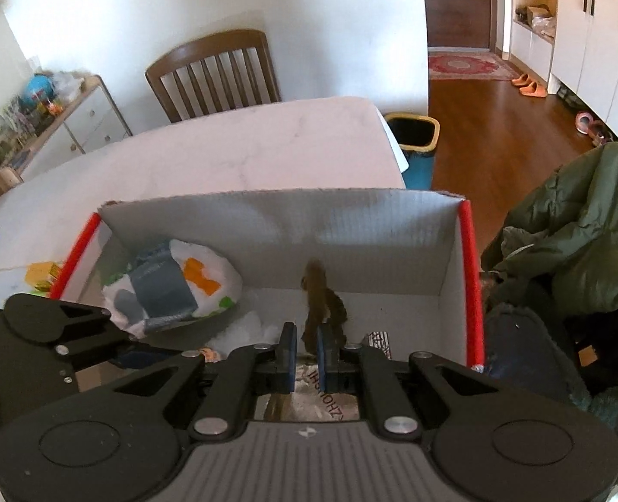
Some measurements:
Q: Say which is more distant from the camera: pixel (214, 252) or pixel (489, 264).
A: Pixel (489, 264).
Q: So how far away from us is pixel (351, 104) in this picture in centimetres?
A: Approx. 43.6cm.
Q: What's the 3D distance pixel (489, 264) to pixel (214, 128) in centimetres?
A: Approx. 67.1cm.
